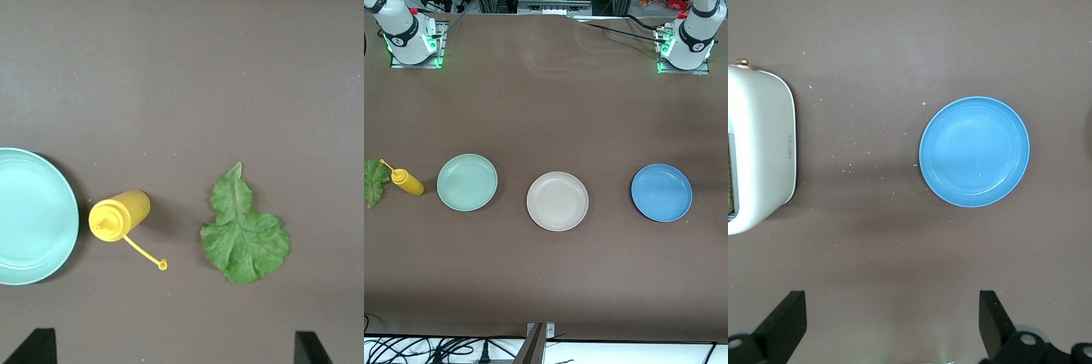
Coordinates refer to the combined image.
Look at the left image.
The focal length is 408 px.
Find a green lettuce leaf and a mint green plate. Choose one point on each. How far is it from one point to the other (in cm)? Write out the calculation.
Green lettuce leaf: pixel (243, 234), depth ≈ 57.7 cm
Mint green plate: pixel (11, 215), depth ≈ 59.2 cm
Gap in the image plane ≈ 34.0 cm
Depth gap = 59.2 - 57.7 = 1.5 cm
Total distance = √(gap in the image plane² + depth gap²) = √(34.0² + 1.5²) = 34.0 cm
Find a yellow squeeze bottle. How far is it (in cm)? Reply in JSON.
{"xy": [120, 217], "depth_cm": 44.2}
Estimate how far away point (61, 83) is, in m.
0.575
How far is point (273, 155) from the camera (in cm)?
57.6
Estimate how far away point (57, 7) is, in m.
0.563
